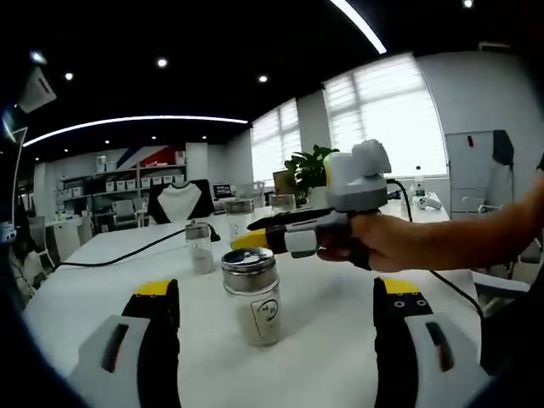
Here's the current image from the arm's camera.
**Question:** How far back from the lens is pixel (400, 141)? Give it in cm. Reply in plain English.
**Answer:** Relative to the camera, pixel (400, 141) sits at a depth of 178.6 cm.

**Question:** Depth reading at pixel (355, 204)? Give it in cm. Reply in plain English.
**Answer:** From where the picture was taken, pixel (355, 204) is about 16.9 cm away.

**Question:** What distance separates pixel (280, 216) from the camera? Give it in cm. Reply in plain English.
**Answer:** The depth of pixel (280, 216) is 24.8 cm.

**Question:** Check whether the distance from the camera to pixel (131, 257) is below 80 cm. Reply YES or NO.
**Answer:** YES

**Question:** Find the real distance, not the image one, between pixel (400, 141) and pixel (131, 257). Give it in cm. Reply in plain English.
**Answer:** The distance separating pixel (400, 141) and pixel (131, 257) is roughly 260.2 cm.

**Question:** Tell which is farther away: pixel (215, 346) or pixel (323, 301). Reply in plain English.
**Answer:** Comparing pixel (215, 346) with pixel (323, 301), the object at greater depth is pixel (323, 301).

**Question:** Is the gap between the camera and pixel (233, 160) smaller than 1000 cm? Reply YES or NO.
**Answer:** YES

